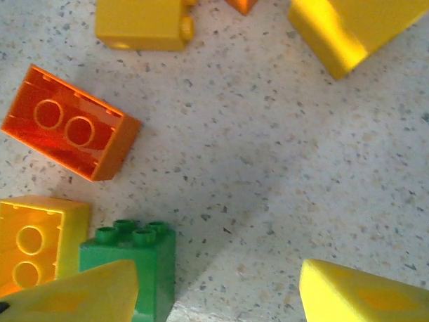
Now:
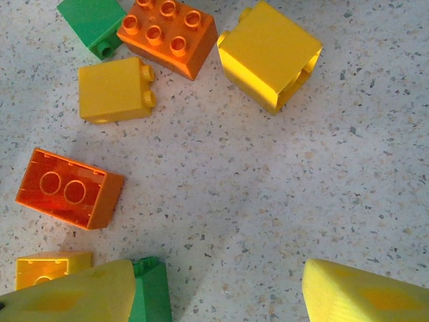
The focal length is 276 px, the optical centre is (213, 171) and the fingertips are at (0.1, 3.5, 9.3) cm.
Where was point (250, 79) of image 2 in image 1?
[329, 28]
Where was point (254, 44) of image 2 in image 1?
out of view
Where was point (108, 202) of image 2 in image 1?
[119, 151]
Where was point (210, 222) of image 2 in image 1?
[236, 194]
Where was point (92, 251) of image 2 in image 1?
[90, 203]
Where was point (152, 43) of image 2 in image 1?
out of view
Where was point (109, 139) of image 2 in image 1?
[127, 71]
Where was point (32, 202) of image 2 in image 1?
[22, 134]
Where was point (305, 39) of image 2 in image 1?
out of view
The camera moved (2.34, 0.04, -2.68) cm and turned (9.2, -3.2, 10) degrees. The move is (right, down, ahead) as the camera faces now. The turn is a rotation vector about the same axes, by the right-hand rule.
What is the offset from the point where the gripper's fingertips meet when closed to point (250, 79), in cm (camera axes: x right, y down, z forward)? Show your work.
Same point in image 1: (329, 28)
Lens distortion: small
Without the rotation = (329, 28) rotated by (-9.2, 3.2, -10) degrees = (317, 60)
Parallax in x = 317 - 250 = 67 px
Pixels from centre = 317 - 213 = 104 px
Depth = (focal length · move right - pixels from centre · move ahead) / parallax = (276 · 2.34 - 104 · (-2.68)) / 67 = (645.84 - (-278.72)) / 67 = 924.56 / 67 = 13.8 cm
Right of the camera = (x - centre x) · depth / focal length = (250 - 213) · 13.8 / 276 = 1.9 cm
Down from the camera = (y - centre y) · depth / focal length = (79 - 171) · 13.8 / 276 = -4.6 cm
From the fingertips = (right, down, depth) - fingertips = (1.9, -4.6, 13.8) - (0.1, 3.5, 9.3) = (1.8, -8.1, 4.5) cm
Between the fingers? no
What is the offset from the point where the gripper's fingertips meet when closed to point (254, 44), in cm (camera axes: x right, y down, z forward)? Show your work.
Same point in image 1: out of view, so can't triangulate
Estimated depth ≈ 12.9 cm
Right of the camera = (x - centre x) · depth / focal length = (254 - 213) · 12.9 / 276 = 1.9 cm
Down from the camera = (y - centre y) · depth / focal length = (44 - 171) · 12.9 / 276 = -5.9 cm
From the fingertips = (right, down, depth) - fingertips = (1.9, -5.9, 12.9) - (0.1, 3.5, 9.3) = (1.8, -9.4, 3.6) cm
Between the fingers? no
